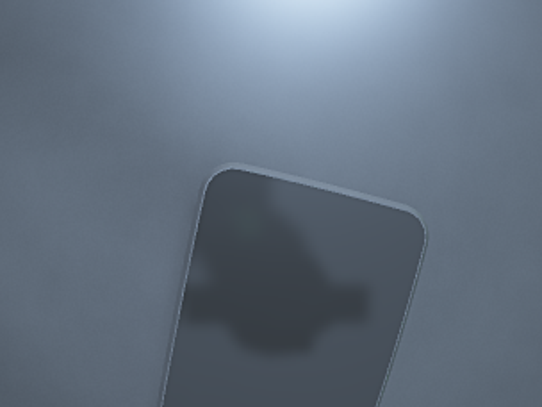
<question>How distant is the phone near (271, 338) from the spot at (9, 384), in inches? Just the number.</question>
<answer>3.8</answer>
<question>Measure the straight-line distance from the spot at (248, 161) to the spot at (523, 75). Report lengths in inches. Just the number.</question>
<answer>4.1</answer>
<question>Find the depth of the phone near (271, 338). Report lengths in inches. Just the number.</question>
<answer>5.9</answer>
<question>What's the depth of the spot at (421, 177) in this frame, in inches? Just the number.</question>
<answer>6.3</answer>
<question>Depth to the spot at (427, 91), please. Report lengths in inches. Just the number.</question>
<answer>6.2</answer>
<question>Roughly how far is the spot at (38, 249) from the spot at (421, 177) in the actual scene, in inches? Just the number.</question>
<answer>5.0</answer>
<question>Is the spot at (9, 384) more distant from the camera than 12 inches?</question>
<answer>No</answer>
